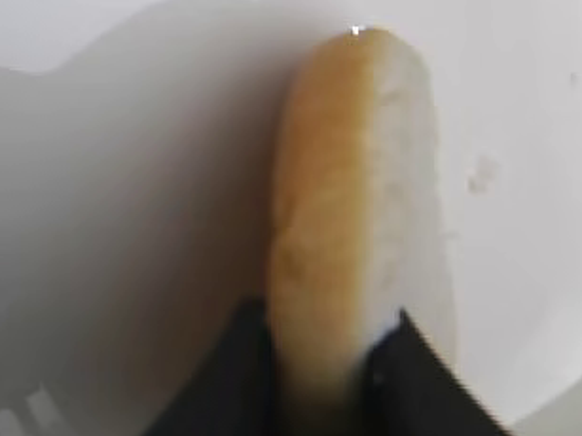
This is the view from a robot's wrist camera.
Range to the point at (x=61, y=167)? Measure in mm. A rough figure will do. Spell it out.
one hundred forty-three millimetres

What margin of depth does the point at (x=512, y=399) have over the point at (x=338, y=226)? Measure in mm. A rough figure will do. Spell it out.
one hundred sixteen millimetres

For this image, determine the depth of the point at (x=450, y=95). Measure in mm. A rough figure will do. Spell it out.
one hundred seventy-eight millimetres

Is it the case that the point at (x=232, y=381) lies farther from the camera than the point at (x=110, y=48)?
nope

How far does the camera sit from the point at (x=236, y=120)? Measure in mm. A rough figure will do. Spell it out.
one hundred fifty-six millimetres

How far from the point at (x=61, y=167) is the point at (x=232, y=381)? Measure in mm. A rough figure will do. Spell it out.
sixty-two millimetres

